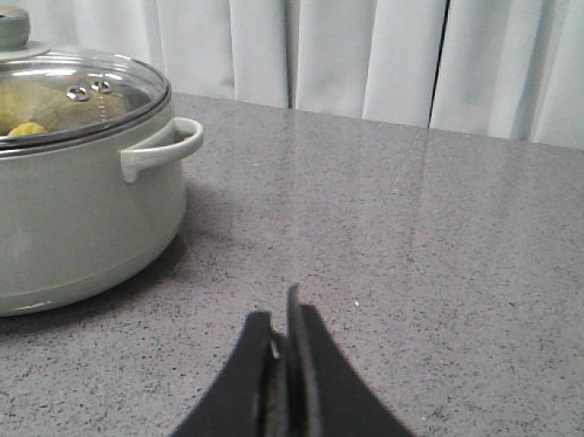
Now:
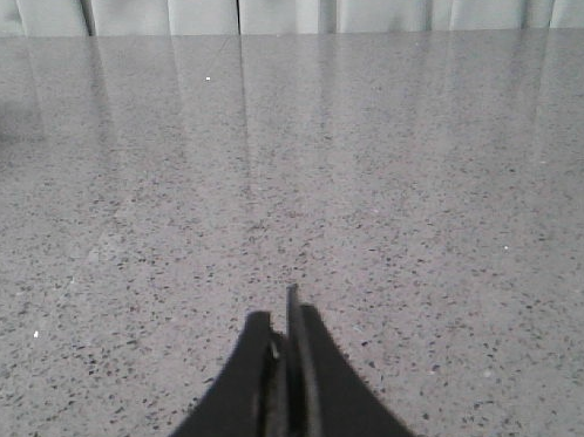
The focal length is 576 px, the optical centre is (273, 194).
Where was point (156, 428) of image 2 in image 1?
out of view
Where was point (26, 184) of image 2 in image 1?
[239, 301]
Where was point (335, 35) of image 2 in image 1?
[527, 144]
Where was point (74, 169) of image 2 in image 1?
[277, 291]
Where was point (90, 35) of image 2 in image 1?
[290, 108]
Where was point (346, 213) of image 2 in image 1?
[521, 416]
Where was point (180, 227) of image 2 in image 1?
hidden
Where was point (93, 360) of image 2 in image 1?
out of view
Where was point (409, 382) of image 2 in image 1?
out of view
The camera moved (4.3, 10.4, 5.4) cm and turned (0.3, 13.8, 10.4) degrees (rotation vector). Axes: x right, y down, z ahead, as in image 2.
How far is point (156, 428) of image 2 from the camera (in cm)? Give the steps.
In image 1: out of view, so can't triangulate
Estimated depth ≈ 20.1 cm
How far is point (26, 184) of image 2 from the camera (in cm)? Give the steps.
In image 1: (239, 301)
Lens distortion: small
With the camera's turn undone = (239, 301) rotated by (-0.3, -13.8, -10.4) degrees = (117, 326)
Parallax in y = 326 - 184 = 142 px
Pixels from centre = 326 - 194 = 132 px
Depth = (focal length * move down - pixels from centre * move ahead) / parallax = (576 * 10.4 - 132 * 5.4) / 142 = (5990.4 - 712.8) / 142 = 5277.6 / 142 = 37.2 cm
